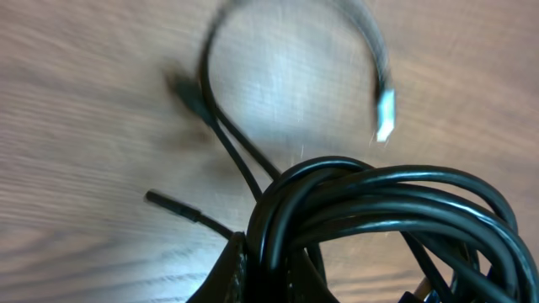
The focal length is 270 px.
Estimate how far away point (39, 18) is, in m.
0.152
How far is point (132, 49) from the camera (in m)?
0.163
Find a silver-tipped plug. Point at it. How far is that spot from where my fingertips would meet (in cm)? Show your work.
Where the fingertips would meet: pixel (267, 249), depth ≈ 9.5 cm
Silver-tipped plug: pixel (386, 109), depth ≈ 20.2 cm
Forward = object depth - fingertip depth = 20.2 - 9.5 = 10.7 cm
Right of the fingertips ≈ 8.7 cm
Down from the fingertips ≈ -6.5 cm
Straight-line distance = √(forward² + right² + down²) = √(10.7² + 8.7² + (-6.5)²) = 15.2 cm
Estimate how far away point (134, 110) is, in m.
0.168
